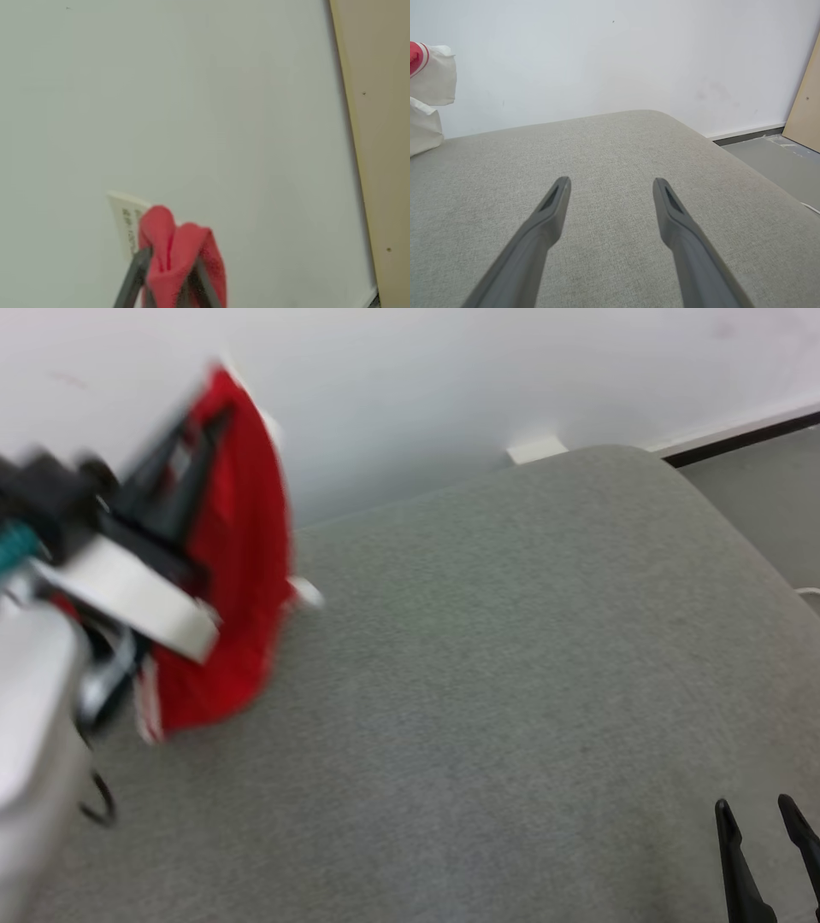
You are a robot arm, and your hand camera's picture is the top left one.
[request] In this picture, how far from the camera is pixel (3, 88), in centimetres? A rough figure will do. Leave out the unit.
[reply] 49
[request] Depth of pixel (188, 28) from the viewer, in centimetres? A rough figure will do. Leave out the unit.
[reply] 78
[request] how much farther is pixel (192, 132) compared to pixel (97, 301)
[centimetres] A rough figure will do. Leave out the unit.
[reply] 21
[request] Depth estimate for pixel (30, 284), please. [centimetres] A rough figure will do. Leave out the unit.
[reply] 48
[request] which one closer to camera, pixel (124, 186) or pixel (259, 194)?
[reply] pixel (124, 186)
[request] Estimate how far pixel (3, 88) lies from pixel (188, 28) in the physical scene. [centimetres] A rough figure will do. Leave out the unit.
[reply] 39
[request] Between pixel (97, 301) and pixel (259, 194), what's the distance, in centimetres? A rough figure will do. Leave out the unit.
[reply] 47
